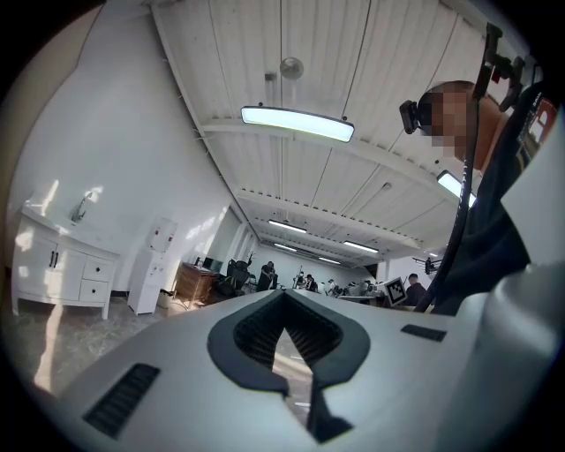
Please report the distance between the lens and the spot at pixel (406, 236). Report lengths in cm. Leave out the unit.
302.3

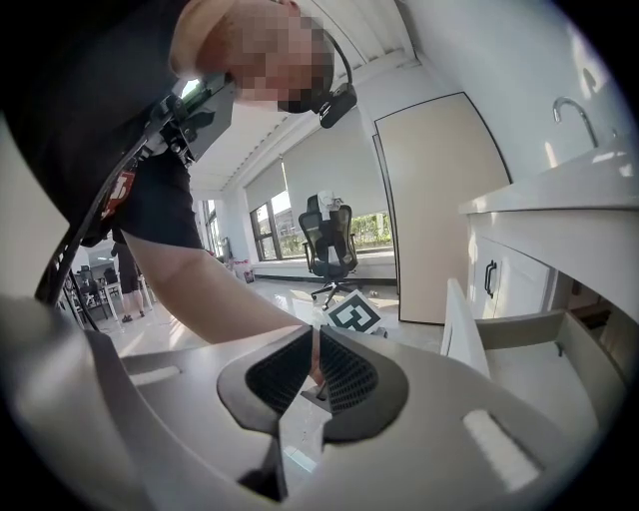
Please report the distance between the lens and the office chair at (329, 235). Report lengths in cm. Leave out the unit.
153.0

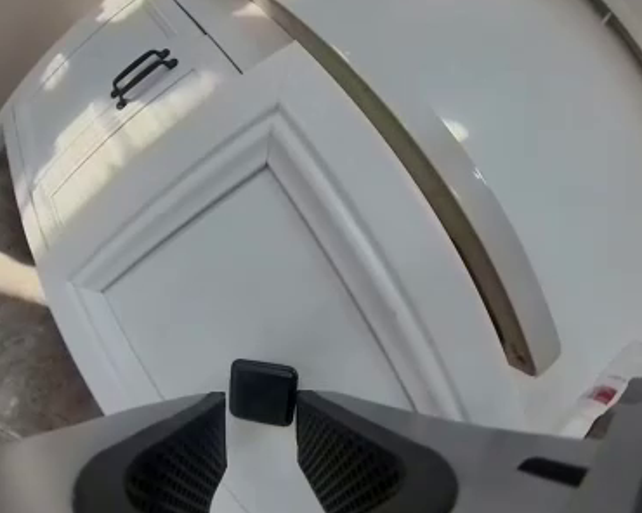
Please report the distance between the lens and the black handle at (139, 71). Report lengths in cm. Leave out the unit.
32.0

